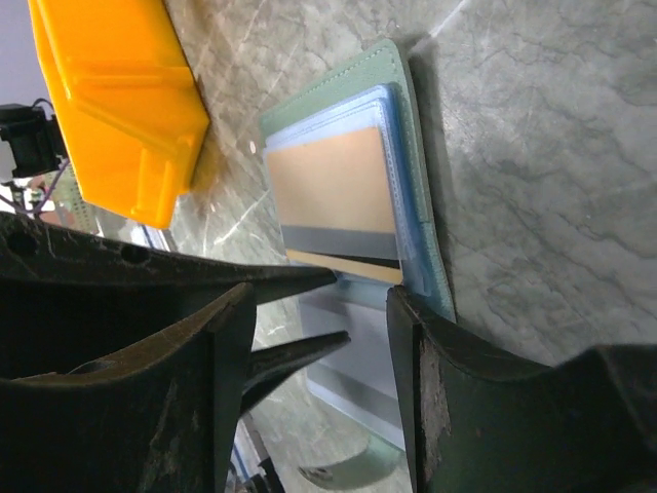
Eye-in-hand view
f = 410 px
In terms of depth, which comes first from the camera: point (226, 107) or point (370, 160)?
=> point (370, 160)
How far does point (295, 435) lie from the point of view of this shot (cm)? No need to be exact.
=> ~28 centimeters
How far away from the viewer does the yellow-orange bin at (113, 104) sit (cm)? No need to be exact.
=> ~23 centimeters
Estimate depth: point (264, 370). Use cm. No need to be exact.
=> ~15 centimeters
